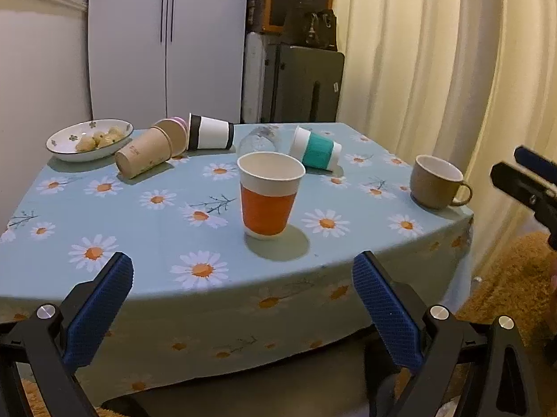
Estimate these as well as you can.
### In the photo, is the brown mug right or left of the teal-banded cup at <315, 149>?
right

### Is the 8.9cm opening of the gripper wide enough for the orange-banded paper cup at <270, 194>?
yep

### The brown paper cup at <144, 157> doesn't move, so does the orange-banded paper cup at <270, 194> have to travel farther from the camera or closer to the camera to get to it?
farther

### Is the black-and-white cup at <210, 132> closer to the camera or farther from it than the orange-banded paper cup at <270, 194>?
farther

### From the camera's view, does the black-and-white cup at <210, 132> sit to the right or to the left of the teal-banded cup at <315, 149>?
left

